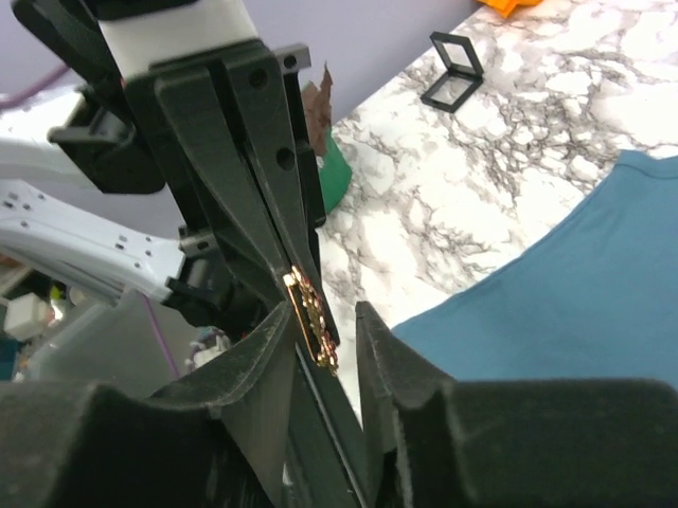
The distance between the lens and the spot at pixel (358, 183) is 632 mm.
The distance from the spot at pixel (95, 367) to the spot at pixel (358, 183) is 555 mm.
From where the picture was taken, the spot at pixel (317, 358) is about 162 mm away.
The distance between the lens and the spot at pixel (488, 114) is 575 mm.
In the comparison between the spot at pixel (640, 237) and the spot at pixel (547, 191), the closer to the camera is the spot at pixel (640, 237).
